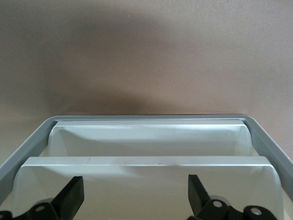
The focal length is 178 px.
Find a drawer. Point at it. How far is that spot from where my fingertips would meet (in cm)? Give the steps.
Where the fingertips would meet: at (136, 179), depth ≈ 16.4 cm
Drawer: at (146, 177), depth ≈ 17.7 cm
Ahead = object depth − fingertip depth = 17.7 − 16.4 = 1.3 cm
Right of the fingertips ≈ 0.9 cm
Down from the fingertips ≈ 0.3 cm
Distance = √(ahead² + right² + down²) = √(1.3² + 0.9² + 0.3²) = 1.6 cm
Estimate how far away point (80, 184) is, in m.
0.145
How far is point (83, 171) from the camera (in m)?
0.176
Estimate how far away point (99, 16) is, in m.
0.184
